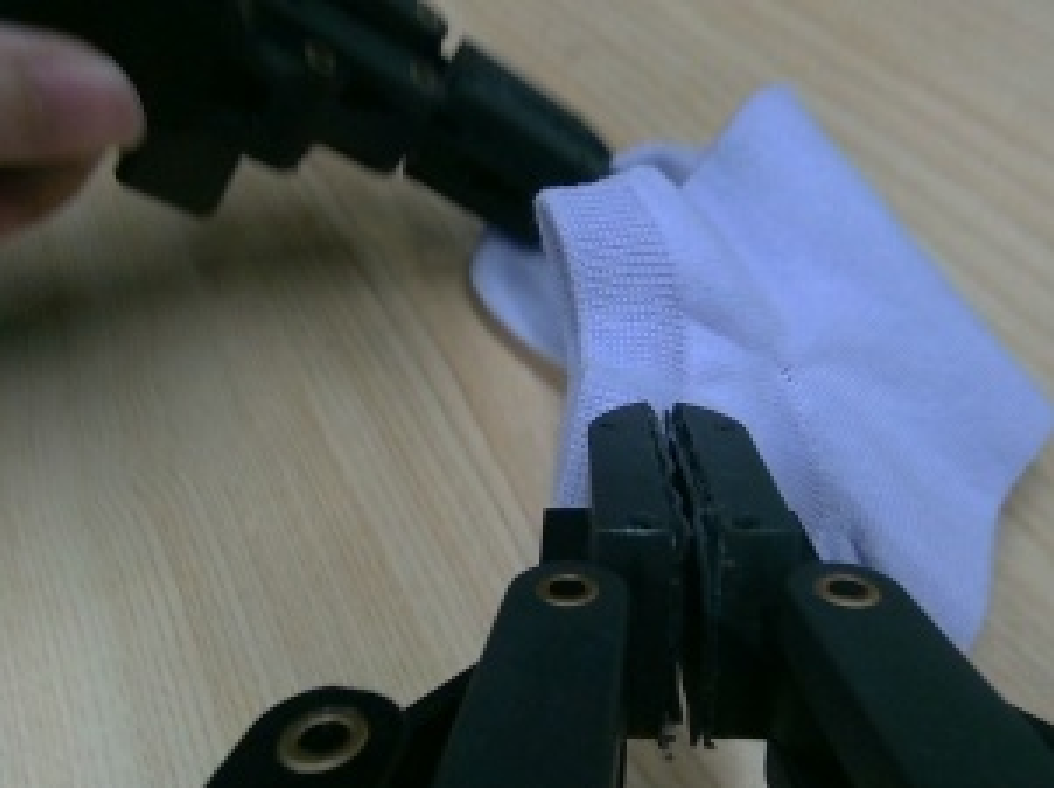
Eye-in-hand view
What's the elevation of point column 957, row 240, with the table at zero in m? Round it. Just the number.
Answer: 0.00
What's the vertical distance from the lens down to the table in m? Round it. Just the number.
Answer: 0.12
